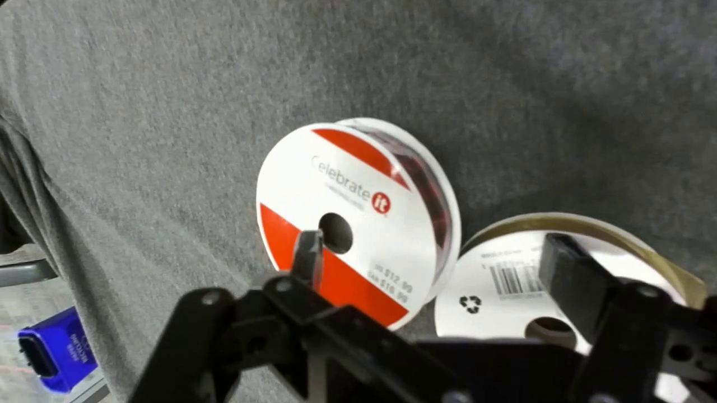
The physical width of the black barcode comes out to 0.017 m.
